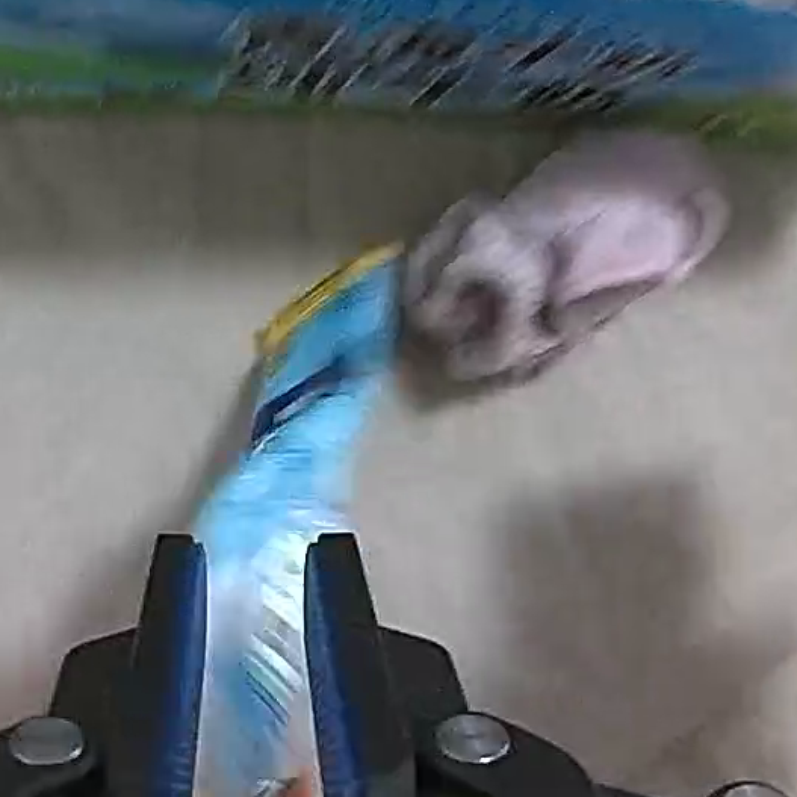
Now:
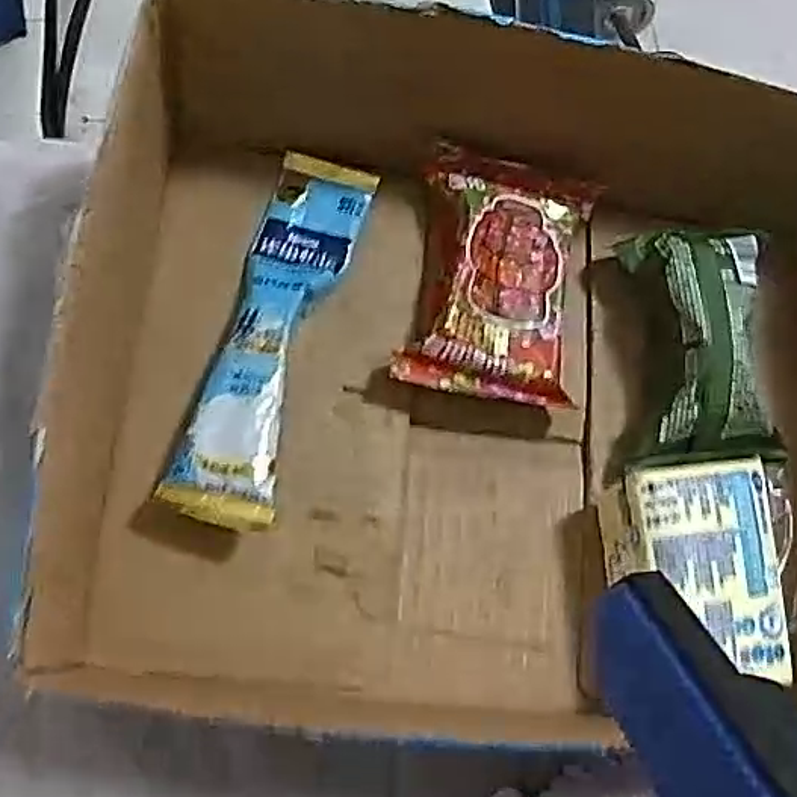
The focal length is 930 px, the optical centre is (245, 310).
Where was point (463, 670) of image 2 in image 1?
hidden
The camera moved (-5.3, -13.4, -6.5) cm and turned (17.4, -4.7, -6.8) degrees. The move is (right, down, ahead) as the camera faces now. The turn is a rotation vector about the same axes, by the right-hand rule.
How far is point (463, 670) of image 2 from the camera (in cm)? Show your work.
Same point in image 1: hidden, so can't triangulate
Estimated depth: about 34.1 cm
